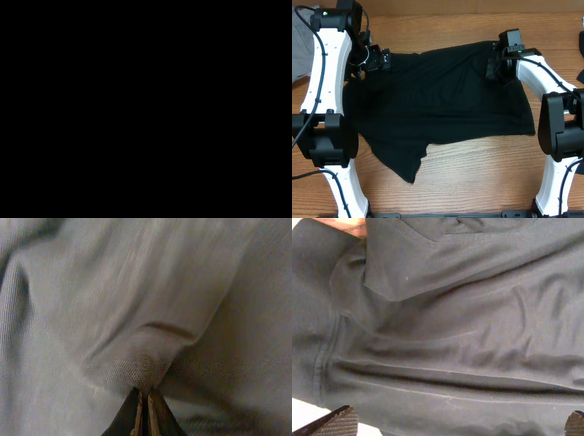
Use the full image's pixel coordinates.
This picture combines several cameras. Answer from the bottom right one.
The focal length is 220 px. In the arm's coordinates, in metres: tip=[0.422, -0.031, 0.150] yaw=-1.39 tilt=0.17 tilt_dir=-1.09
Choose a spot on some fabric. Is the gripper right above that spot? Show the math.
Fabric: at (469, 354)
Going straight down, the gripper lands at: (439, 314)
Error right in the picture ~ 0.034 m
Error up in the picture ~ -0.052 m
Picture right, in the arm's axes = (cos(yaw), sin(yaw)) = (cos(-1.39), sin(-1.39)) = (0.180, -0.984)
Picture up, in the arm's axes = (-sin(yaw), cos(yaw)) = (0.984, 0.180)
Move = error right * picture right + error up * picture up = 0.034 * (0.180, -0.984) + (-0.052) * (0.984, 0.180) = (-0.045, -0.043) m
New position = tip + move = (0.422, -0.031) + (-0.045, -0.043) = (0.377, -0.074) m
Length of the move = sqrt((-0.045)**2 + (-0.043)**2) = 0.062 m
Lined up (within 0.02 m)? 0.062 >= 0.02, so no
